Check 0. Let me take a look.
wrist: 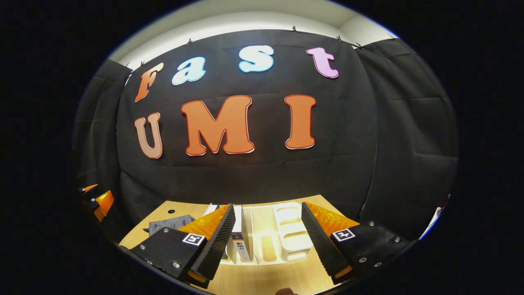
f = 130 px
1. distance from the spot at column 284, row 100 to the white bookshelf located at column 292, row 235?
That's roughly 0.628m.
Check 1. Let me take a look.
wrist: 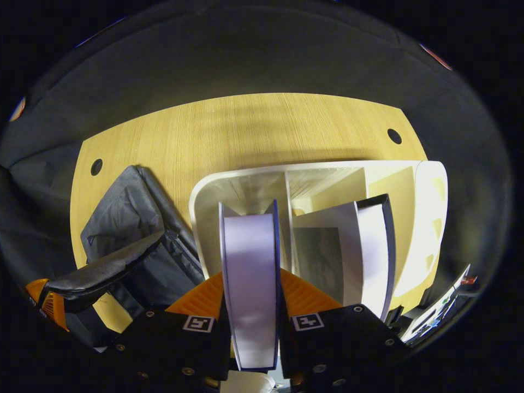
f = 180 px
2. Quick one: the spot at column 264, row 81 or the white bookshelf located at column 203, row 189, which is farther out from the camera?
The spot at column 264, row 81 is more distant.
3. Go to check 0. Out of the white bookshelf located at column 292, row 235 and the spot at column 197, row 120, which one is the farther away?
The spot at column 197, row 120, I'd say.
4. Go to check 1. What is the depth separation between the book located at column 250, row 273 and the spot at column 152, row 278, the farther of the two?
The spot at column 152, row 278 is 0.161m farther back.
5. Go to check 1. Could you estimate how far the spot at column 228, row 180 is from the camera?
Roughly 0.142m from the viewpoint.
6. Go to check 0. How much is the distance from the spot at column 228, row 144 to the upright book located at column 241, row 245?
Roughly 0.493m.
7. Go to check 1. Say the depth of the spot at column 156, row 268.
0.262m, roughly.
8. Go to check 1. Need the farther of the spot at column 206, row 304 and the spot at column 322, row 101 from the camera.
Looks like the spot at column 322, row 101.
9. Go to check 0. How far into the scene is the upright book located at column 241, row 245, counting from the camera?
That's 0.265m.
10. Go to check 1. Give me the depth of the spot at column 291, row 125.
I'd say 0.350m.
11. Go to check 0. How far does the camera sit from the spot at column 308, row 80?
0.566m, roughly.
